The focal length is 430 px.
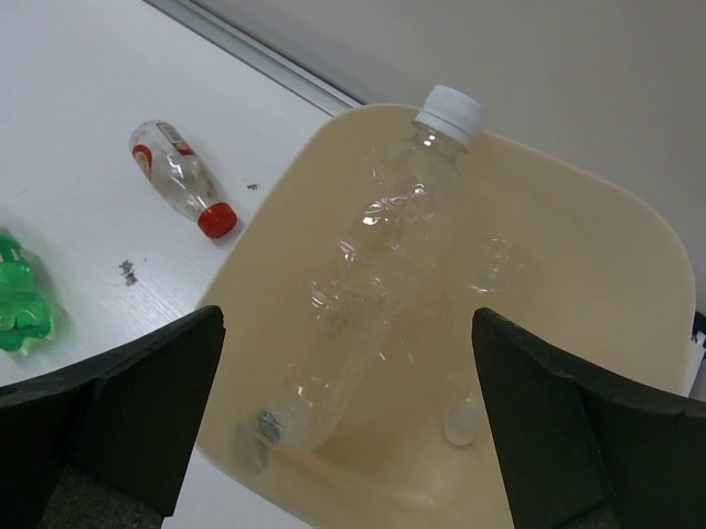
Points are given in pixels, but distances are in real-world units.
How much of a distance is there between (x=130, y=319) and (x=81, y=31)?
0.451m

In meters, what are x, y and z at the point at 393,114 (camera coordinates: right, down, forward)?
(0.016, -0.079, 0.233)

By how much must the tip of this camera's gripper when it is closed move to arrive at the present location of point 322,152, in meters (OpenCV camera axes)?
(-0.015, -0.076, 0.078)

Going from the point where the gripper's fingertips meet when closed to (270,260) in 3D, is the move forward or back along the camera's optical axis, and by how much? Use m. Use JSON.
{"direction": "forward", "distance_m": 0.067}

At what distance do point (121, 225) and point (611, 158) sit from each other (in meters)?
0.523

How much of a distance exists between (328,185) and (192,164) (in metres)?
0.302

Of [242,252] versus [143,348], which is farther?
[242,252]

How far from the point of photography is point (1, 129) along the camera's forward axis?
533mm

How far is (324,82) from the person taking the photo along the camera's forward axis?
59.8 centimetres

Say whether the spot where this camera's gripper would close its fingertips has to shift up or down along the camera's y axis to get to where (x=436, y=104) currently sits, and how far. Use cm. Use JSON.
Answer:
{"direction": "up", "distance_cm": 9.5}

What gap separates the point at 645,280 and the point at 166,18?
70.2 centimetres

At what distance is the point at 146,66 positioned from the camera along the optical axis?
1.935 ft

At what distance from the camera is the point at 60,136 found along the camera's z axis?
0.534 meters

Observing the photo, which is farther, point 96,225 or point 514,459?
point 96,225

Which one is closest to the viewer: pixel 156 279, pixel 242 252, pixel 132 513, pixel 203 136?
pixel 132 513

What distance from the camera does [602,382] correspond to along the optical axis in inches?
3.26

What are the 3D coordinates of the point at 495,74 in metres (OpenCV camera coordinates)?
(0.131, -0.185, 0.424)

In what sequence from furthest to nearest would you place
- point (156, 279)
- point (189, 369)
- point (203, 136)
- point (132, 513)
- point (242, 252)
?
point (203, 136)
point (156, 279)
point (242, 252)
point (189, 369)
point (132, 513)

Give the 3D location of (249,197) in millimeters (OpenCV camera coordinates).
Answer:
(-134, -76, 514)

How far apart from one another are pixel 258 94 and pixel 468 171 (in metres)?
0.420

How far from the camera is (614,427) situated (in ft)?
0.215

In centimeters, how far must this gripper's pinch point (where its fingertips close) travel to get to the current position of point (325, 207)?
10.4

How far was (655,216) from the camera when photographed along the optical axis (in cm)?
22.0

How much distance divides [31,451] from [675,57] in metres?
0.419

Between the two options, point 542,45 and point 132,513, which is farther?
point 542,45

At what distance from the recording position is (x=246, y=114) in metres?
0.566

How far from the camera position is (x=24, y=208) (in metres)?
0.490
